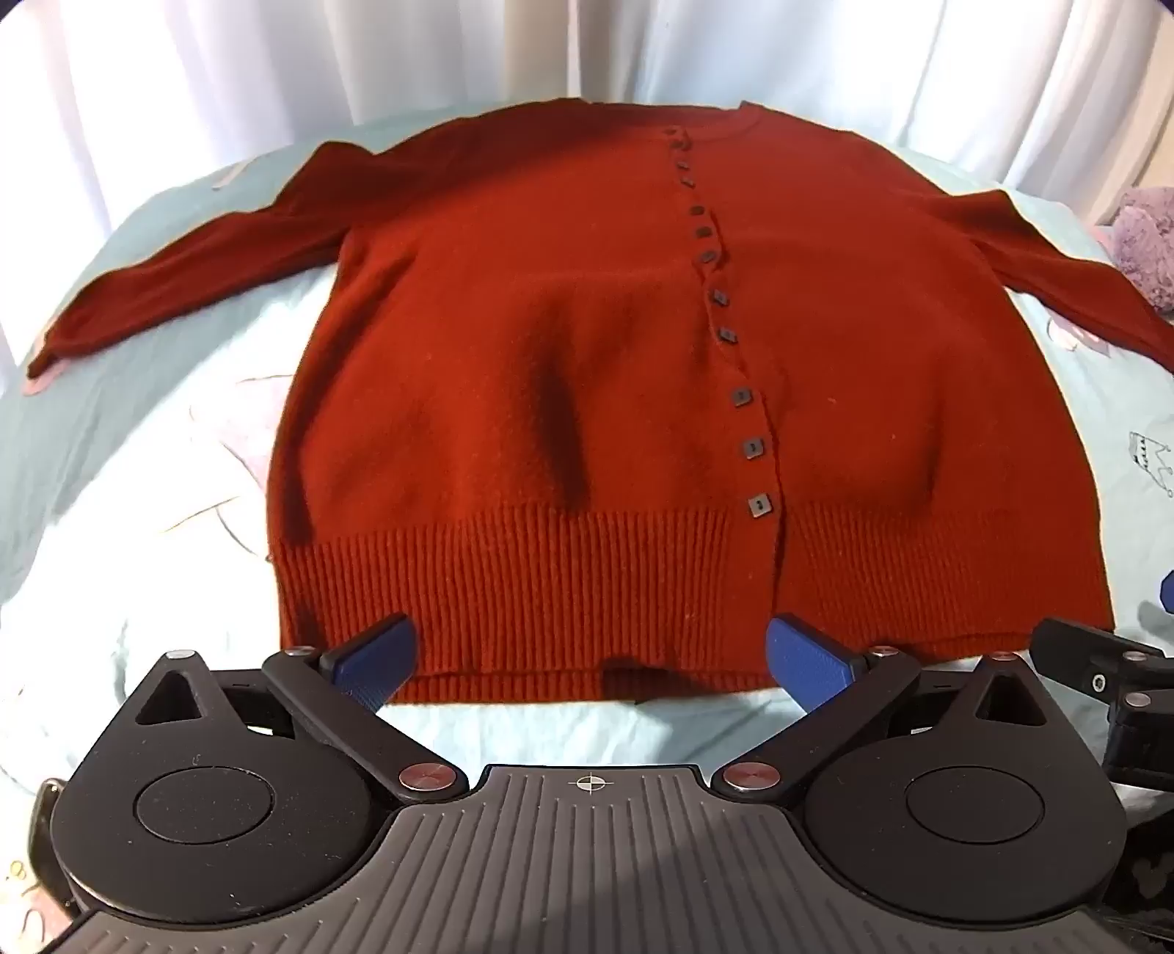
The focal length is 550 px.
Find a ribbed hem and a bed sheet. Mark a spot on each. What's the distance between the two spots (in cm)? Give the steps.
Ribbed hem: pixel (527, 604), depth ≈ 18.0 cm
Bed sheet: pixel (132, 521), depth ≈ 22.3 cm
Difference across the image ≈ 23.6 cm
Depth difference = 22.3 − 18.0 = 4.3 cm
Straight-line distance = √(difference across the image² + depth difference²) = √(23.6² + 4.3²) = 24.0 cm
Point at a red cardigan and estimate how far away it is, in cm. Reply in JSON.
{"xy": [637, 382], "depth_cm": 22.7}
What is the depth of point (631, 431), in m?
0.213
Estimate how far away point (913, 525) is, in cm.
20.1
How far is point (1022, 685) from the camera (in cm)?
6.5
